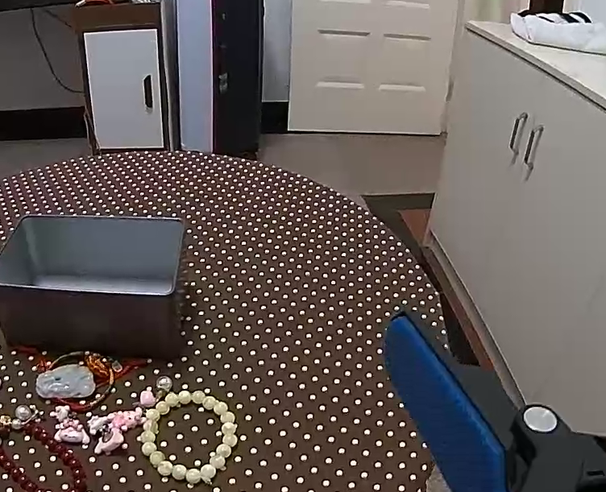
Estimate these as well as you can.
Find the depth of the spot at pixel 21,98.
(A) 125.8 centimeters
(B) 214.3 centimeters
(B) 214.3 centimeters
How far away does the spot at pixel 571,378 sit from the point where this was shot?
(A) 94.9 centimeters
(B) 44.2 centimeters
(A) 94.9 centimeters
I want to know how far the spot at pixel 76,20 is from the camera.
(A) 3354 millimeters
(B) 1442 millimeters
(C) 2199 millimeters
(B) 1442 millimeters
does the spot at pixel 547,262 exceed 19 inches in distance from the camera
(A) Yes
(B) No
(A) Yes
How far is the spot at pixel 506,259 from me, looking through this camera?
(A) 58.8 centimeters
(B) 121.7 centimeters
(B) 121.7 centimeters
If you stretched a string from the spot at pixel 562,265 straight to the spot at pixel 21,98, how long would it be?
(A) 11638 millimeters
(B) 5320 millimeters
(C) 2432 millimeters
(C) 2432 millimeters
